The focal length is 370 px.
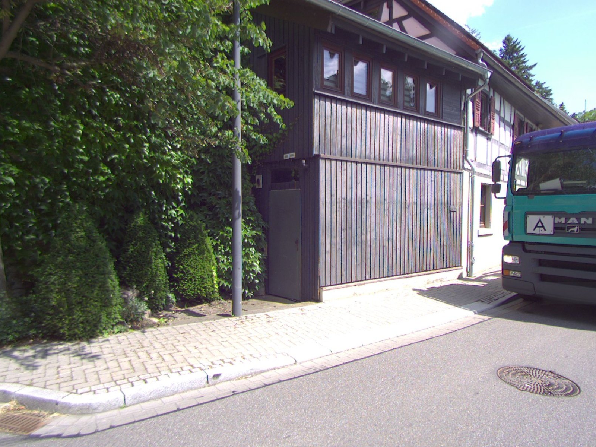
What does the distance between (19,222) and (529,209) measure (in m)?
8.24

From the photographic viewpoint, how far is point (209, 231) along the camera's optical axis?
6.93 metres

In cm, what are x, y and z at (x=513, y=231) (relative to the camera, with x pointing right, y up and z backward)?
(400, -14, -675)

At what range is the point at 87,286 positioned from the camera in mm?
4409

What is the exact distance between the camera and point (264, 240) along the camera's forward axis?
745cm

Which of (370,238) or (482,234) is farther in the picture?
(482,234)

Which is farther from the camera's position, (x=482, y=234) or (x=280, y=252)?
(x=482, y=234)

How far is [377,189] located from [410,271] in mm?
2019

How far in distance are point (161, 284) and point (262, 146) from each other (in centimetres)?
312

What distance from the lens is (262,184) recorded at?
7.49 m

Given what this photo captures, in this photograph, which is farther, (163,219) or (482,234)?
(482,234)

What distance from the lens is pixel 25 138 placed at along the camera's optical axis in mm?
5643

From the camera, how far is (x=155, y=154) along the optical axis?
6652 millimetres

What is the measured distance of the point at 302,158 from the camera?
262 inches

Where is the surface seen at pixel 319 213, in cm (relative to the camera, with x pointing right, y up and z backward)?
(38, 17, -643)

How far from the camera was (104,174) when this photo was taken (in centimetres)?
618

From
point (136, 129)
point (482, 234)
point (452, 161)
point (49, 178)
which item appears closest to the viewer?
point (49, 178)

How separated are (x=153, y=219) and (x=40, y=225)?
5.51ft

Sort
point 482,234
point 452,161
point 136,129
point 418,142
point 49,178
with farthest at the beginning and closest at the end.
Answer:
point 482,234
point 452,161
point 418,142
point 136,129
point 49,178

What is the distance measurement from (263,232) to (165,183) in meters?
2.06

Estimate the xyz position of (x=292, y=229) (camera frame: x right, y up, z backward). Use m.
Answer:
(-0.09, -0.11, -6.86)

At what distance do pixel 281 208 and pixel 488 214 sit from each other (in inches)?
265

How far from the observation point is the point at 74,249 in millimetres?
4420
